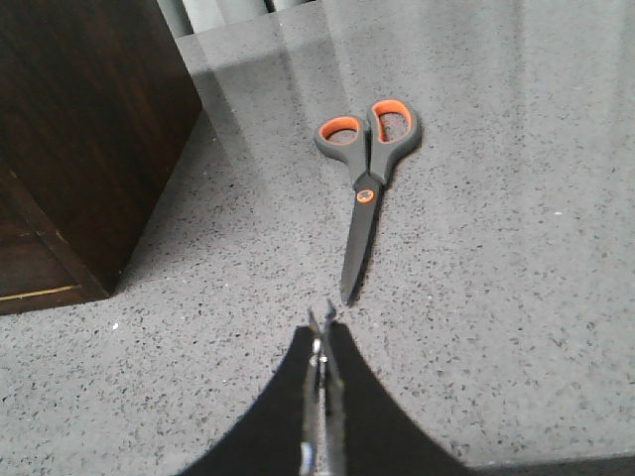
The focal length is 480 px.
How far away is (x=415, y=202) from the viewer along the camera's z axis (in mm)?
296

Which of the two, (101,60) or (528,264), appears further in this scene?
(101,60)

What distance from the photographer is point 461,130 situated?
0.343m

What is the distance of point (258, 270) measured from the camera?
28.5cm

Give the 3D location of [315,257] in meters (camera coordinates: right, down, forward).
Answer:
(-0.004, 0.017, 0.281)

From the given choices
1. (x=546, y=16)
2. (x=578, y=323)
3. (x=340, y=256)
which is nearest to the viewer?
(x=578, y=323)

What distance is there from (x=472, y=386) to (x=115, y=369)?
178 mm

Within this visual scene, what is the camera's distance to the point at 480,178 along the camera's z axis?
11.75 inches

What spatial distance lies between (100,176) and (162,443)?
0.560ft

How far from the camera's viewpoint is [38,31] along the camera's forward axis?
271mm

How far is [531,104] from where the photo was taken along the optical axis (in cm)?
34.5

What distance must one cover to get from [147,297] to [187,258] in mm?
34

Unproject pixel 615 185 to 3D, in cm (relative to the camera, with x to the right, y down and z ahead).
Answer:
(15.9, -2.3, 26.5)

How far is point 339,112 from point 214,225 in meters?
0.153

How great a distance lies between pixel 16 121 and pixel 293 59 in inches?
13.22

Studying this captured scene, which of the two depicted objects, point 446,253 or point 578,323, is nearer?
point 578,323

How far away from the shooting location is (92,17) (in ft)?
1.065

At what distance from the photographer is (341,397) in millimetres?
81

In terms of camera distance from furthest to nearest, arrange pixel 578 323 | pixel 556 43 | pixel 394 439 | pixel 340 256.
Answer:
pixel 556 43 > pixel 340 256 > pixel 578 323 > pixel 394 439

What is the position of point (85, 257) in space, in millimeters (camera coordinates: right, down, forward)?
(-136, 17, 282)

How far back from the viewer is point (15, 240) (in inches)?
10.52

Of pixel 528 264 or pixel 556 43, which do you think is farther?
pixel 556 43

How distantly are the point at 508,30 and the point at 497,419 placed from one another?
0.378 meters
